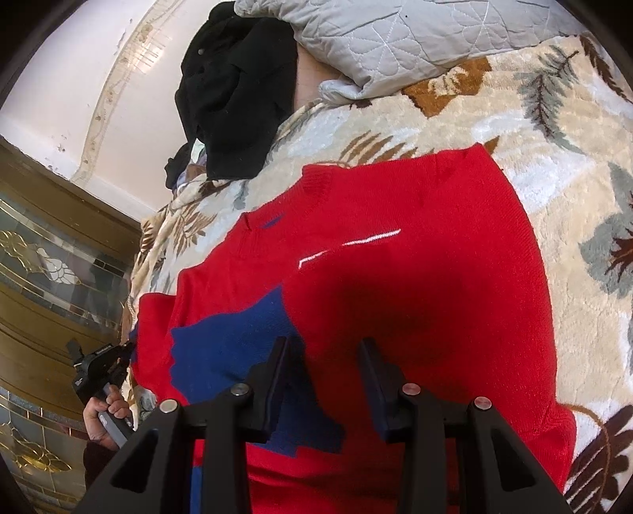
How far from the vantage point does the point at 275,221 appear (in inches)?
9.59

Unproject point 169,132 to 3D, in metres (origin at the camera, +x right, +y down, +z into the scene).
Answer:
(-0.568, -0.552, 0.661)

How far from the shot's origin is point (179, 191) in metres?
0.47

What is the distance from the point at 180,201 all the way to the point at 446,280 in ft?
1.71

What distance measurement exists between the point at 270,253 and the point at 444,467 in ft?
0.70

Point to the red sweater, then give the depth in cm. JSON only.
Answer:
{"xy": [395, 308], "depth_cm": 11.4}

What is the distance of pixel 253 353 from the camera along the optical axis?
5.59 inches

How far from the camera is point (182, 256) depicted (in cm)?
38.1

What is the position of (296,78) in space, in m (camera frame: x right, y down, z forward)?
(-0.044, -0.360, 0.325)

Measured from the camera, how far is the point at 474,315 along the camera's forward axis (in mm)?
97

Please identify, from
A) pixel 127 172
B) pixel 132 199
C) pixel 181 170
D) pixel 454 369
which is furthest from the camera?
pixel 132 199

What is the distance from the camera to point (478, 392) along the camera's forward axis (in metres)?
0.08

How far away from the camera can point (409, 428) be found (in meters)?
0.06

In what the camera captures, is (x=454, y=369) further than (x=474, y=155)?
No

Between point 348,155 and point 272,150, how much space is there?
0.18 m

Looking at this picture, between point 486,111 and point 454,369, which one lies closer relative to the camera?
point 454,369

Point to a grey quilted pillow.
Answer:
[395, 35]

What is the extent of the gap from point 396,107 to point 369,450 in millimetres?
299

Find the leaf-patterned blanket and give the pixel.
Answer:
(554, 138)

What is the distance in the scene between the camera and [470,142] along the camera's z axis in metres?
0.15
